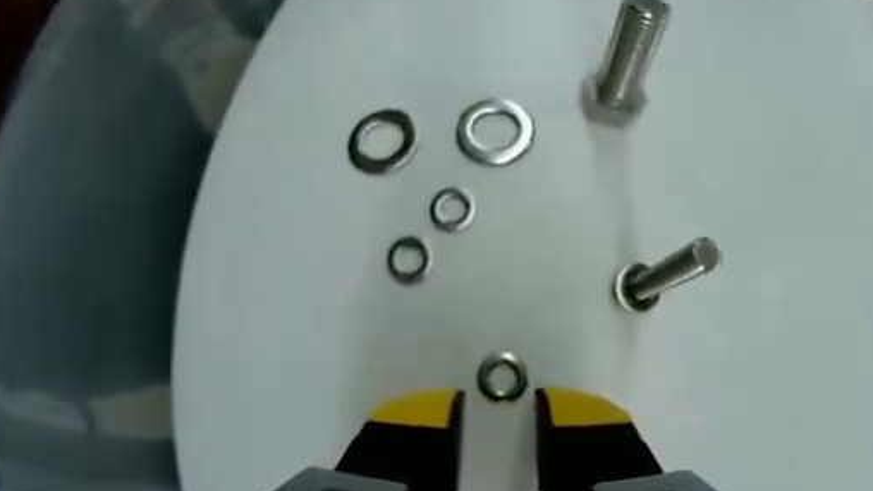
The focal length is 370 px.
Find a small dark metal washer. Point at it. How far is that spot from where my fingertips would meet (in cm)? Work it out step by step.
Where the fingertips would meet: at (496, 395), depth ≈ 12.5 cm
Small dark metal washer: at (413, 244), depth ≈ 14.9 cm
Ahead = object depth - fingertip depth = 14.9 - 12.5 = 2.4 cm
Right of the fingertips ≈ -3.4 cm
Down from the fingertips ≈ -5.6 cm
Total distance = sqrt(ahead^2 + right^2 + down^2) = sqrt(2.4^2 + (-3.4)^2 + (-5.6)^2) = 7.0 cm
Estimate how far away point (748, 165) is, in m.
0.15
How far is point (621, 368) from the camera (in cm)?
12.9
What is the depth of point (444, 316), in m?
0.14
